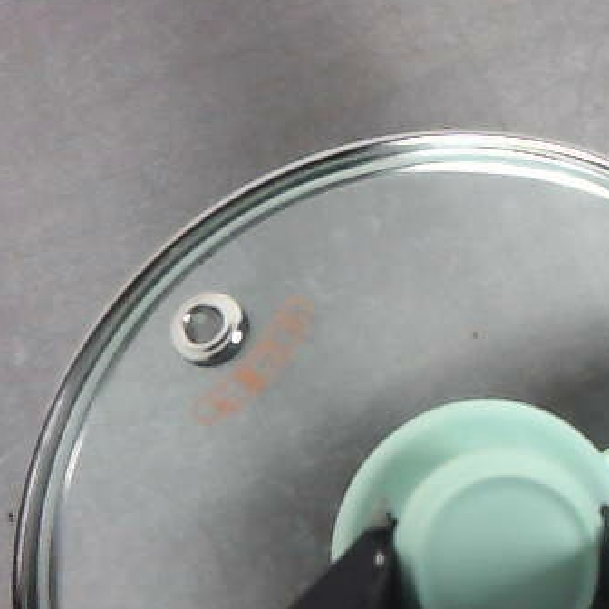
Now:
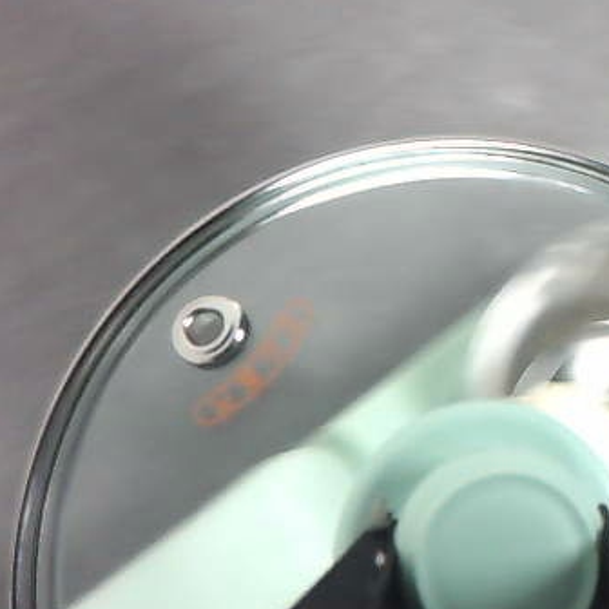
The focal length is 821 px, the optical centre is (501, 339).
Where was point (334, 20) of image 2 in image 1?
out of view
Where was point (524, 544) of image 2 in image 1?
moved
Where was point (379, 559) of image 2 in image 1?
on the gripper
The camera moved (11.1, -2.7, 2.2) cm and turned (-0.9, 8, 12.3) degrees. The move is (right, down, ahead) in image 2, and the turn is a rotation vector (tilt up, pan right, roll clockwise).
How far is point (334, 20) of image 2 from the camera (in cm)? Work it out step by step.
In image 1: out of view, so can't triangulate
Depth by eye ≈ 46.9 cm
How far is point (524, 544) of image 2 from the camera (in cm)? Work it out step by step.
In image 1: it moved, so can't triangulate
Depth by eye ≈ 10.7 cm
